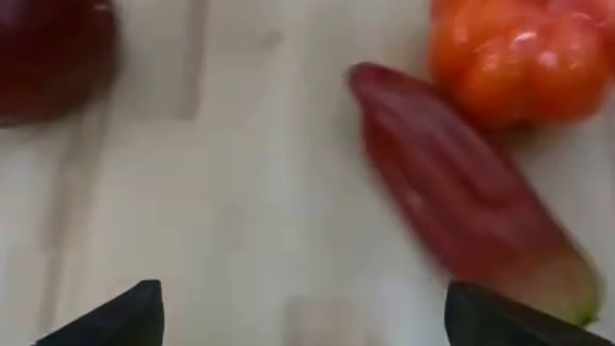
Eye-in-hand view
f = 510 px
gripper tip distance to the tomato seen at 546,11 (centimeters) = 13
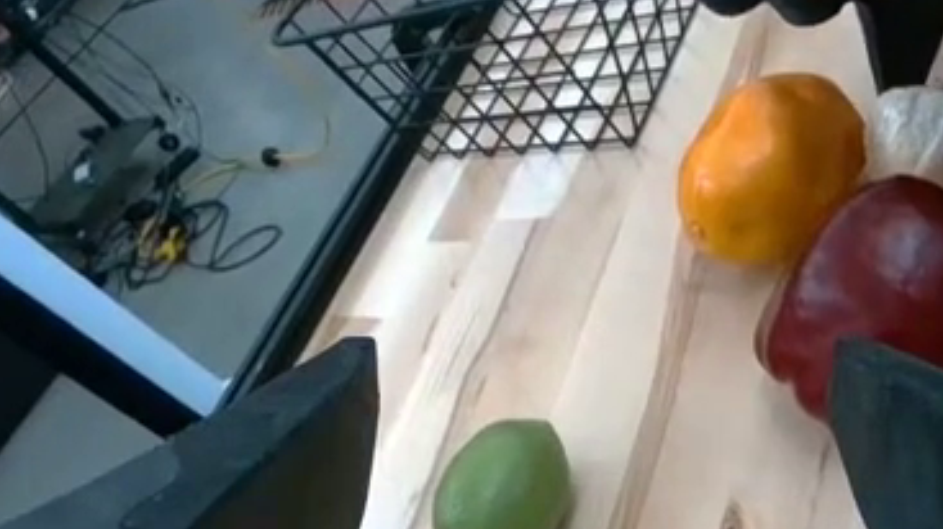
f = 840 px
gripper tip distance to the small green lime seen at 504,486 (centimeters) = 21
